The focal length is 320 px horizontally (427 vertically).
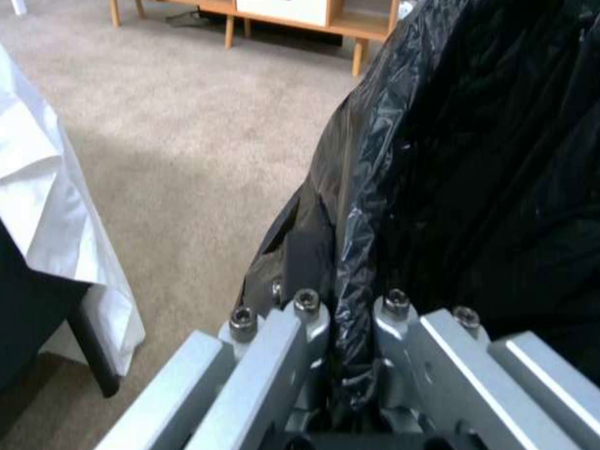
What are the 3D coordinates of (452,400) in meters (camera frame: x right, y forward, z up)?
(0.039, 0.081, -0.034)

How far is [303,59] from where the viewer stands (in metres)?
1.63

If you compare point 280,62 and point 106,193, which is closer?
point 106,193

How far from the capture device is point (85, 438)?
51.7cm

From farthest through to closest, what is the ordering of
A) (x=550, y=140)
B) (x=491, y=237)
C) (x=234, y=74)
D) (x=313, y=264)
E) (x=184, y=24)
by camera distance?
(x=184, y=24)
(x=234, y=74)
(x=491, y=237)
(x=550, y=140)
(x=313, y=264)

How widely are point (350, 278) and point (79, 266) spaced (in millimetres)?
419

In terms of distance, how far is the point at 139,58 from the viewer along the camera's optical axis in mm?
1528

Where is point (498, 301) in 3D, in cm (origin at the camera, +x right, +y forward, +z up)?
(12.5, 19.8, -3.6)

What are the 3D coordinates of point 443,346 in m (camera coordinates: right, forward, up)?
(0.038, 0.083, -0.024)

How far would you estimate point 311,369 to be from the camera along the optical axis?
101mm

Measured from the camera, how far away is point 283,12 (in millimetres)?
1495

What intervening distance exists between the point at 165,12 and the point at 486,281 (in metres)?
2.32

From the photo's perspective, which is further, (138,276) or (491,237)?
(138,276)

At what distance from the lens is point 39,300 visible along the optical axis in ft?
1.26

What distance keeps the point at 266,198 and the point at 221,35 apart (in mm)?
1208

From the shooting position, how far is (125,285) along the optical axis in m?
0.52

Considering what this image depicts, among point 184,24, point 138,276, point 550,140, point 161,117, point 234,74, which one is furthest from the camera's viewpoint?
point 184,24

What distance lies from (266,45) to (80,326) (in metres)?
1.52

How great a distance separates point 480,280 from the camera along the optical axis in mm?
201

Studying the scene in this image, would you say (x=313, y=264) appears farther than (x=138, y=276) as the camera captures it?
No

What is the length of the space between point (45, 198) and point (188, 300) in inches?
14.65

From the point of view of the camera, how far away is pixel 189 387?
0.08 metres

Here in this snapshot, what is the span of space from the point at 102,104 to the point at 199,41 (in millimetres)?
677
